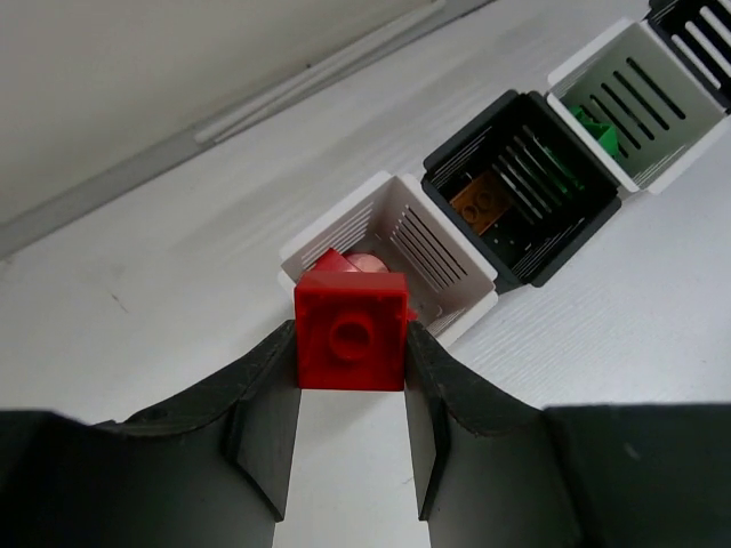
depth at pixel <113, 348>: 11.7 in
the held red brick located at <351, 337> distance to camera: 5.2 in
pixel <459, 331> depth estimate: 8.4 in
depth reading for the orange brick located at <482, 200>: 12.4 in
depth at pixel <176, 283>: 12.1 in
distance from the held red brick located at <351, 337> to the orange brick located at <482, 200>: 8.4 in
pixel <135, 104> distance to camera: 11.7 in
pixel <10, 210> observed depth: 12.3 in
